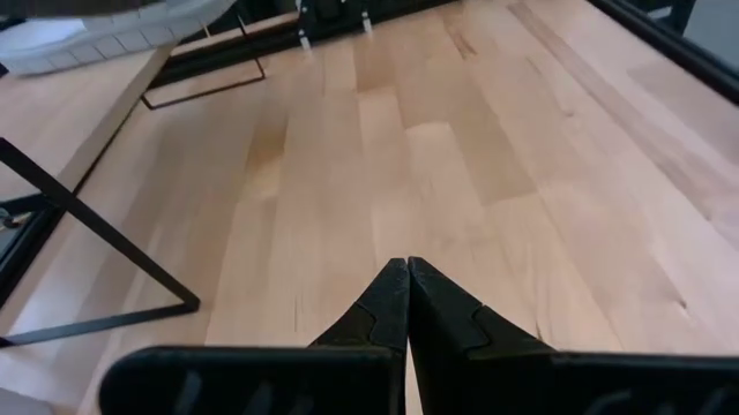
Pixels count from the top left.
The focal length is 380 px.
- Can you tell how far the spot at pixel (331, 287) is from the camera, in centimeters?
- 29.9cm or so.
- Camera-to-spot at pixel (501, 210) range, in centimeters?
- I'd say 30.9cm.
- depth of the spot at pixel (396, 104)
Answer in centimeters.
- 45.1cm, roughly.
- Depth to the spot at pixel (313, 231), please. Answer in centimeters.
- Maybe 34.4cm.
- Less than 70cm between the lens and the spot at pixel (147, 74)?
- yes
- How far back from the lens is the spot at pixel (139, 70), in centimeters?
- I'd say 30.4cm.
